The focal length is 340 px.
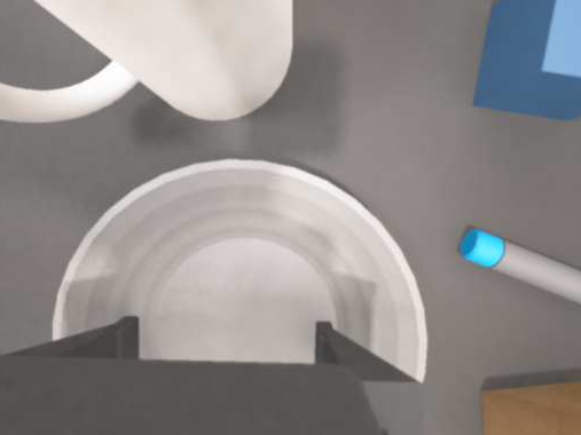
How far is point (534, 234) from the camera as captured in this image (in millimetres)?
151

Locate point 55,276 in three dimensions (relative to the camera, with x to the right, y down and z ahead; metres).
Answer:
(-0.105, 0.026, 0.152)

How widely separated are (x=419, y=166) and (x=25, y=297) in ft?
0.607

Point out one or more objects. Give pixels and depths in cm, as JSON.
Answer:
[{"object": "plate", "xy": [244, 270], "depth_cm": 14.8}, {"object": "mug", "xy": [170, 54], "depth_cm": 8.0}, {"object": "block", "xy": [533, 58], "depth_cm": 11.2}]

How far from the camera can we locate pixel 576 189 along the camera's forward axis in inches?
5.89

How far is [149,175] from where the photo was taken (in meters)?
0.150

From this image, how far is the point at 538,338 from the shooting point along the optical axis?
15.4 cm

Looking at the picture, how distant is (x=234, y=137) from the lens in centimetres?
14.9

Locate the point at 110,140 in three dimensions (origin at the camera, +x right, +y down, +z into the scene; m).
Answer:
(-0.079, -0.034, 0.149)

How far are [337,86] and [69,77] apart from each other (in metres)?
0.116

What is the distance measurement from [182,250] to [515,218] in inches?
5.74

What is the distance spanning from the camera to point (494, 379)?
0.508ft

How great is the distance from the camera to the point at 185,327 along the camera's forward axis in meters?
0.149

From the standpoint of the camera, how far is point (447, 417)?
156 mm

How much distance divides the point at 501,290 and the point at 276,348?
103mm
